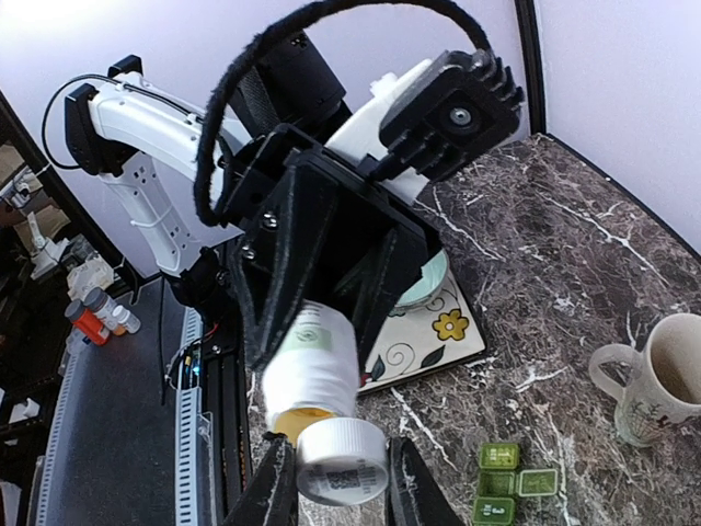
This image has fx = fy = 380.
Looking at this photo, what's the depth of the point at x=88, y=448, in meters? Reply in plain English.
The camera is separated from the point at x=88, y=448 by 0.516 m.
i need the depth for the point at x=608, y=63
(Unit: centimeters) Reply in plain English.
From the lens, the point at x=608, y=63 is about 45.6 cm away.
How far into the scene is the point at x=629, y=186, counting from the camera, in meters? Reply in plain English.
The point at x=629, y=186 appears at a camera distance of 0.533 m.
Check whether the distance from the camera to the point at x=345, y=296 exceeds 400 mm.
No.
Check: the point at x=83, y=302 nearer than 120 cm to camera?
Yes.
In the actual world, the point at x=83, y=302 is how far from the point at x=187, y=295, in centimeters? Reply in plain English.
A straight line from the point at x=83, y=302 to the point at x=187, y=295 would be 30.8 cm long.
